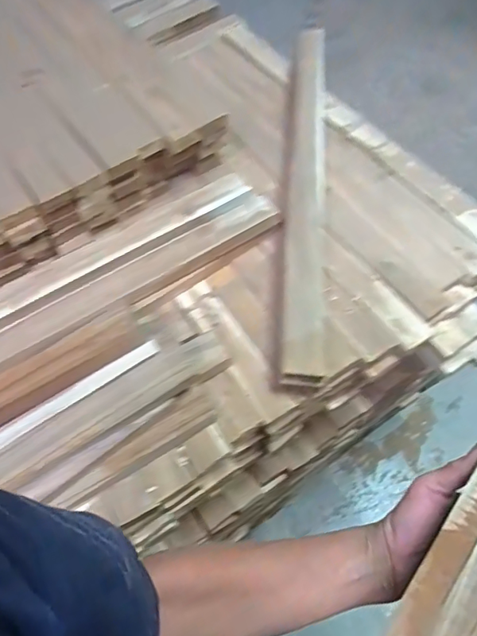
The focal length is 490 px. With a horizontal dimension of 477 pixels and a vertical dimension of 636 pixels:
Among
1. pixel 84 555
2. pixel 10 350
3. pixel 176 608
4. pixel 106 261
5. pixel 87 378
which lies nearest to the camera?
pixel 84 555

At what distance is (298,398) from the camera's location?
0.662 m

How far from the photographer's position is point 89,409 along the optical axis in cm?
60.6

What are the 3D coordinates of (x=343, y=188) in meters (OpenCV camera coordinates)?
(0.191, -0.236, 0.883)

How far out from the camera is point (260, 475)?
33.22 inches

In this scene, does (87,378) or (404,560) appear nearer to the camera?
(404,560)

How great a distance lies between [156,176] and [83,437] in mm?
504

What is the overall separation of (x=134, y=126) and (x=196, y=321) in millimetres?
456

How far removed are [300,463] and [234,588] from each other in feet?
1.569

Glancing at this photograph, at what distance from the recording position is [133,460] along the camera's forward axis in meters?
0.615

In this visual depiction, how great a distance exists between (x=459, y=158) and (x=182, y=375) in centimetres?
219.6

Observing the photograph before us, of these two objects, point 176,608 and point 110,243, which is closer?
point 176,608

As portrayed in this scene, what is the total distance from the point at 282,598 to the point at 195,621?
0.238 ft

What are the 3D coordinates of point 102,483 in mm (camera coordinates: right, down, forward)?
(-170, 206, 605)

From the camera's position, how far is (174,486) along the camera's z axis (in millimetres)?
617

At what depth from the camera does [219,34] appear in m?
1.212

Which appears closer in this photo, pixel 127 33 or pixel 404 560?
pixel 404 560

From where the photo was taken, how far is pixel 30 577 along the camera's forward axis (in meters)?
0.227

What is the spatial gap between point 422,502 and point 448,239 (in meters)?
0.499

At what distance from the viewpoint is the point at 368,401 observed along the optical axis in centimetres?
89.8

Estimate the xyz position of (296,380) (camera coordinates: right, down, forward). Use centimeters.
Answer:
(7.7, 8.2, 64.3)

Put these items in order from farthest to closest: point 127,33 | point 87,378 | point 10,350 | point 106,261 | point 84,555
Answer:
point 127,33 > point 106,261 > point 10,350 > point 87,378 > point 84,555

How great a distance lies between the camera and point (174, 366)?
0.623m
